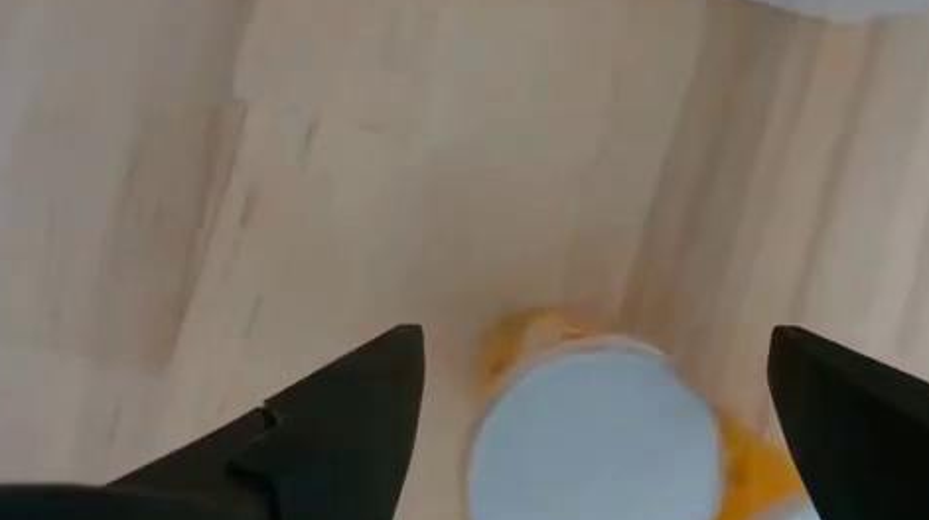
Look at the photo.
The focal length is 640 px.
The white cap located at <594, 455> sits 1.8 centimetres from the gripper's fingertips.
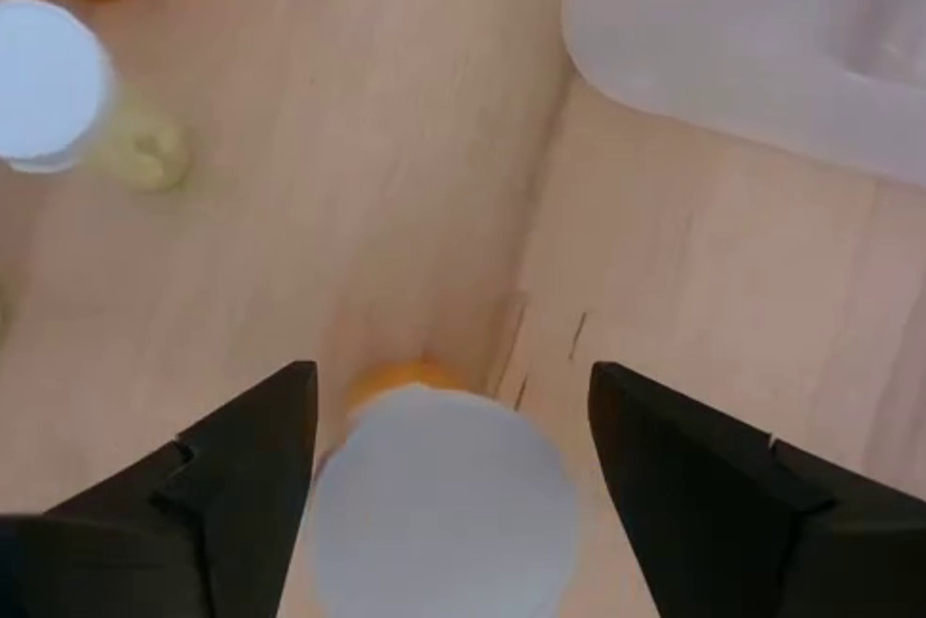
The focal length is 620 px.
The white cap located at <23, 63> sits 8.8 centimetres from the gripper's fingertips.
